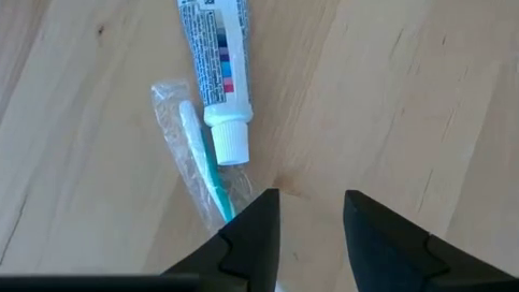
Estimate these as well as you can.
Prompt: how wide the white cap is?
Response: 1.6 cm

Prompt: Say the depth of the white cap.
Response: 16.3 cm

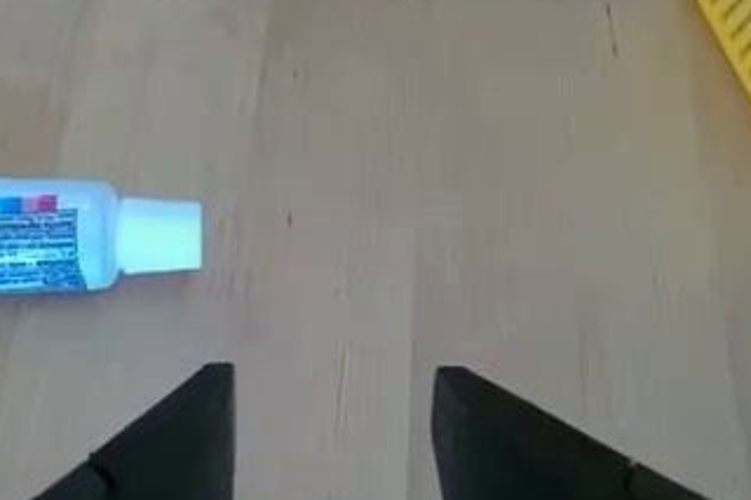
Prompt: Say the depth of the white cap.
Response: 17.4 cm

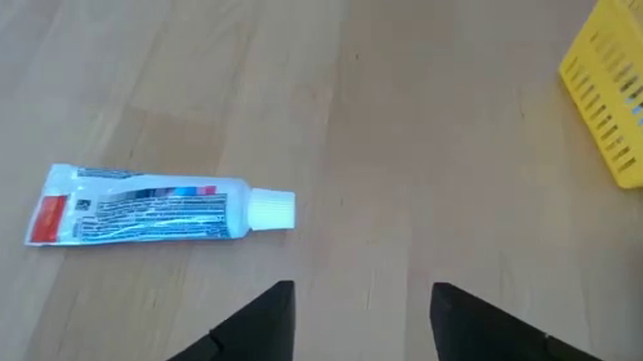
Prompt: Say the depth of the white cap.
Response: 17.3 cm

